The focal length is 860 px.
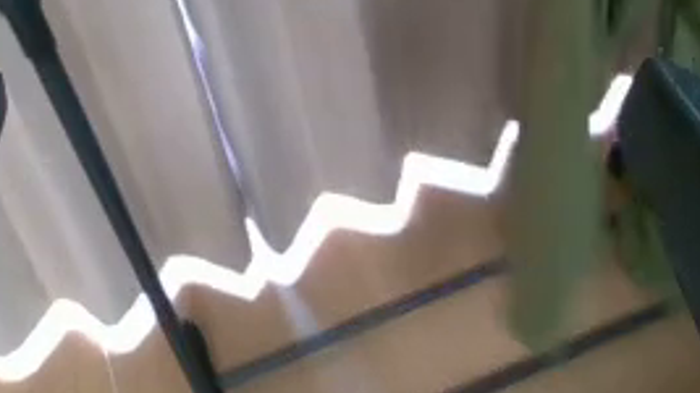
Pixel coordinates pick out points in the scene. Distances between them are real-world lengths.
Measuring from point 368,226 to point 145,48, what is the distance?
1.757 feet

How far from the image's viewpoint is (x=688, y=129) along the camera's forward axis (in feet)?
0.486

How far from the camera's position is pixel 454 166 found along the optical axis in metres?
1.423

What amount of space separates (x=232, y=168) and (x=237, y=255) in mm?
203

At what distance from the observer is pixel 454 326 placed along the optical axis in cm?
129.9

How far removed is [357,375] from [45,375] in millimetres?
484

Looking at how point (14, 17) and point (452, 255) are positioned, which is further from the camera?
point (452, 255)

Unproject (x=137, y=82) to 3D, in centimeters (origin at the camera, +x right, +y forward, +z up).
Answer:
(-26.9, 104.4, 14.4)

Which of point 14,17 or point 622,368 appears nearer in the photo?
point 14,17

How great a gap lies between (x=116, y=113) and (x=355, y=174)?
0.404 meters

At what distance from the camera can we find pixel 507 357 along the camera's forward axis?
4.117ft

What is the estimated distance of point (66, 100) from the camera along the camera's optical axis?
66.2 centimetres

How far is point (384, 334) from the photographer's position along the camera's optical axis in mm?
1299

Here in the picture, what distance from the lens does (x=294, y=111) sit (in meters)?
1.186

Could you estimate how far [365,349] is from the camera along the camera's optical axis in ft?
4.223

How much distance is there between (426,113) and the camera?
1299 mm

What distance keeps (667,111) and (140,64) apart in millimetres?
932

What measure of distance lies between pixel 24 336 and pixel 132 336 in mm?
169

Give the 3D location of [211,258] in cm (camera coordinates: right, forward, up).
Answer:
(-22.7, 135.7, -9.5)

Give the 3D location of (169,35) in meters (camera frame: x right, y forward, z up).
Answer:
(-0.218, 0.989, 0.192)
